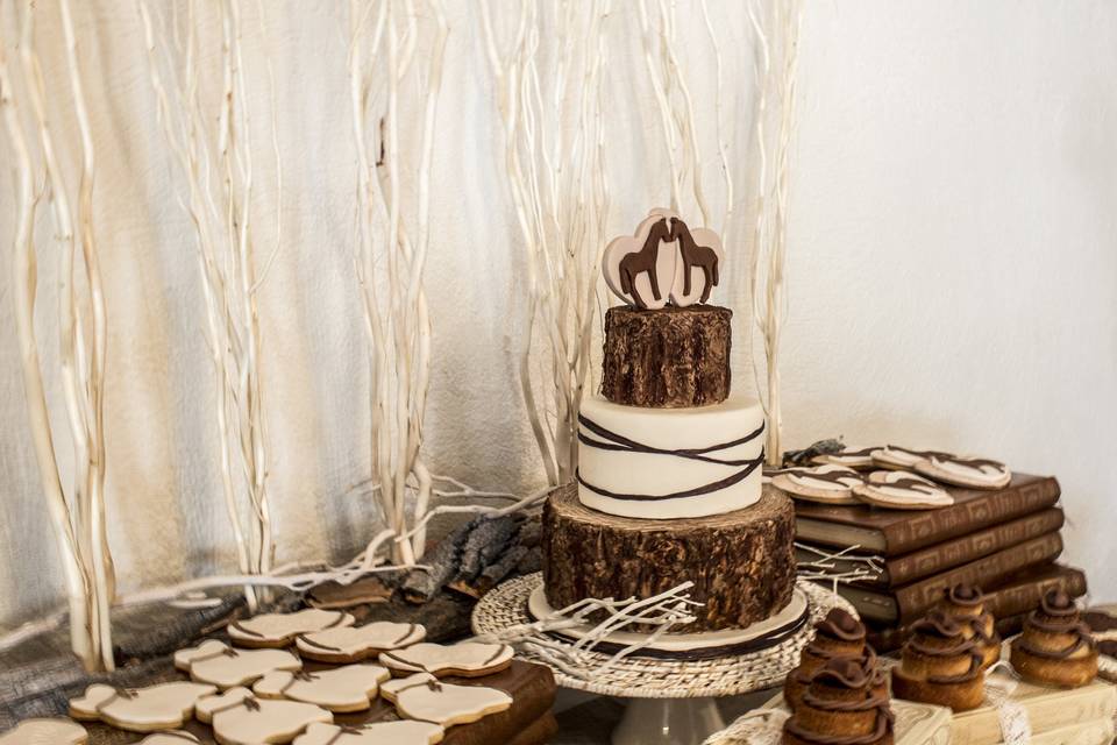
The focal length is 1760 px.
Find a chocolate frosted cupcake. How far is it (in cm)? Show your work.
Location: (1055, 645)
Opposite edges: (1050, 591), (1061, 687)
Apparent span = sqrt((1061 - 1050)**2 + (687 - 591)**2) = 97 px
True span ~ 8.7 cm
Depth = focal length * true span / apparent span = 1760 * 8.7 / 97 = 157.9 cm
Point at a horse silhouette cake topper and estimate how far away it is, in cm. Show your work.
Location: (663, 263)
Opposite edges: (602, 271), (724, 254)
Apparent span = sqrt((724 - 602)**2 + (271 - 254)**2) = 123 px
True span ~ 11.7 cm
Depth = focal length * true span / apparent span = 1760 * 11.7 / 123 = 167.4 cm
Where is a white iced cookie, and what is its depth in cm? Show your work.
Location: (140, 706)
Opposite edges: (70, 710), (217, 690)
Apparent span = sqrt((217 - 70)**2 + (710 - 690)**2) = 148 px
True span ~ 12.1 cm
Depth = focal length * true span / apparent span = 1760 * 12.1 / 148 = 143.9 cm
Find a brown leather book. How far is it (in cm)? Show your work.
Location: (936, 552)
Opposite edges: (801, 563), (1061, 526)
Apparent span = sqrt((1061 - 801)**2 + (563 - 526)**2) = 263 px
True span ~ 27.3 cm
Depth = focal length * true span / apparent span = 1760 * 27.3 / 263 = 182.7 cm
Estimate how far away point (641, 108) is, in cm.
209.3
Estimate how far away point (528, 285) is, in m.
1.938
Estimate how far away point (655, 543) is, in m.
1.591
